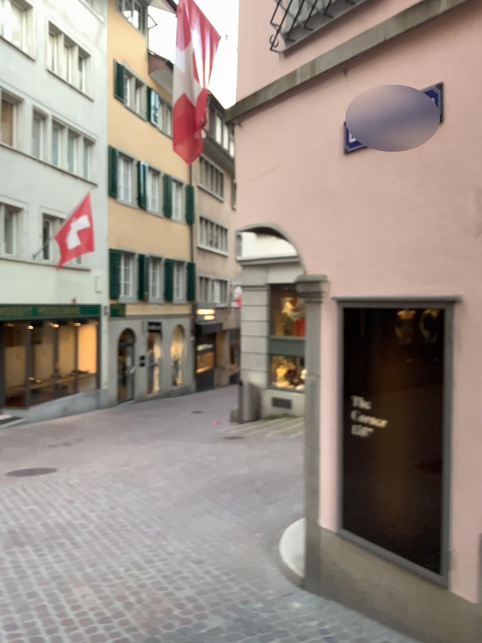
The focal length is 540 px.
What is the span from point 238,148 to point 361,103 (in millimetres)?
1479

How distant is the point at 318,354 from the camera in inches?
148

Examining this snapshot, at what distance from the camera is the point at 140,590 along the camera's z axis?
151 inches

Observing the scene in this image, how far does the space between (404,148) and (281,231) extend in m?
1.23

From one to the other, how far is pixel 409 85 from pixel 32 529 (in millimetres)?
4650

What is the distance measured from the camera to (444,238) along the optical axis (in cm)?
292

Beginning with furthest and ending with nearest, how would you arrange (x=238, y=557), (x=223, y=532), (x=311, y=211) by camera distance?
(x=223, y=532) > (x=238, y=557) > (x=311, y=211)

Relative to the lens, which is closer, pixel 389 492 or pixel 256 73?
pixel 389 492

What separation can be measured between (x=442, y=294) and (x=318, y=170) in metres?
1.32

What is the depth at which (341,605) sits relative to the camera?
356cm

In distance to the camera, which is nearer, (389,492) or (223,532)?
(389,492)

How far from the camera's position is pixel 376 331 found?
3348 millimetres

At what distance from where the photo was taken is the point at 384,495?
3.31 m

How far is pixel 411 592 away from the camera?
314 cm

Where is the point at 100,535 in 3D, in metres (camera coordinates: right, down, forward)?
(-1.25, 1.90, 4.78)

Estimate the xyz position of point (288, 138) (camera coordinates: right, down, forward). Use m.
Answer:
(0.35, -1.35, 4.03)

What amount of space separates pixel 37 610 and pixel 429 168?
12.0 ft

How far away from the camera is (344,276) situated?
3590 millimetres

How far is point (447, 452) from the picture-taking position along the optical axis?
114 inches

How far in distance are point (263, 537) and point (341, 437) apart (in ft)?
5.45

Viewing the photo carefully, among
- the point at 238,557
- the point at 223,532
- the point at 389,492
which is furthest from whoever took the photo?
the point at 223,532

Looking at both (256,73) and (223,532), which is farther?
(223,532)

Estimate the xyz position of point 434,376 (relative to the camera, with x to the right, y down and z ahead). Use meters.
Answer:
(1.06, 0.31, 2.98)
